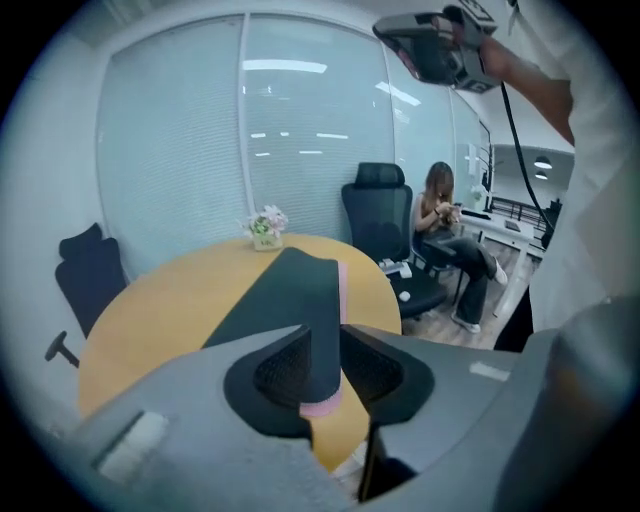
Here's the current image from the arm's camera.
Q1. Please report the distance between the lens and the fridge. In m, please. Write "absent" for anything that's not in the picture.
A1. absent

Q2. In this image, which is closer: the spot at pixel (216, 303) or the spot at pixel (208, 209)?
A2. The spot at pixel (216, 303)

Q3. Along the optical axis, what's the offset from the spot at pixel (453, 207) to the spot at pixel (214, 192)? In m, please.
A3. -0.141 m

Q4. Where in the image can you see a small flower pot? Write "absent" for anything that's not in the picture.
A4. (266, 228)

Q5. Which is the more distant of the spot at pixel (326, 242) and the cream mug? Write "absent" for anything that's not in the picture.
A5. absent

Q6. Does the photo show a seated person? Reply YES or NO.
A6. YES

